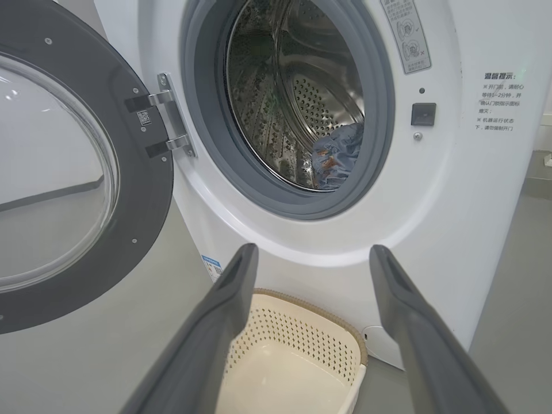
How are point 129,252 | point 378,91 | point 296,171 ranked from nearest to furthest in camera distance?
1. point 378,91
2. point 129,252
3. point 296,171

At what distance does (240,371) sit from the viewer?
1.829 feet

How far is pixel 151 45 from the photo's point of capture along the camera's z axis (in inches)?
18.16

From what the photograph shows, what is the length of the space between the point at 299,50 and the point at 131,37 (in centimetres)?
37.6

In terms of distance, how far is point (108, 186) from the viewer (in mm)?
468

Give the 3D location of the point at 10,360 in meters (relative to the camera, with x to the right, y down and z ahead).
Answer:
(-0.664, 0.383, 0.706)

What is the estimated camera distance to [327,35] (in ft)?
2.062

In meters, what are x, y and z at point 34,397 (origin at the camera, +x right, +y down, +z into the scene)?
(-0.525, 0.412, 0.603)

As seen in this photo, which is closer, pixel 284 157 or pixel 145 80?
pixel 145 80

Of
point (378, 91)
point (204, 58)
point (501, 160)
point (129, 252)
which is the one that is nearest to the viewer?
point (501, 160)

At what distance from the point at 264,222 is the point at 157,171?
0.649 feet

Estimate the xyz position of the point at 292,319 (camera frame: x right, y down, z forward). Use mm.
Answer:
(30, 221, 536)

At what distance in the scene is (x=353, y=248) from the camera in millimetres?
409

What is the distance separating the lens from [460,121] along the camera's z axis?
24.6 centimetres

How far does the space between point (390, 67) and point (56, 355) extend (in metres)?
0.923

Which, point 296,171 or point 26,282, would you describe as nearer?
point 26,282

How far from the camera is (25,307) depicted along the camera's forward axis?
1.487ft

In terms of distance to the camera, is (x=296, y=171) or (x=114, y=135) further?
(x=296, y=171)

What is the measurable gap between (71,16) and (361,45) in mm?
378

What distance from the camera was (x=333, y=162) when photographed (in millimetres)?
495

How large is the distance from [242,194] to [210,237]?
0.165 metres

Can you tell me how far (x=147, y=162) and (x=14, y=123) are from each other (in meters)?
0.163

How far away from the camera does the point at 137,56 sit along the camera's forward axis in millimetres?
465
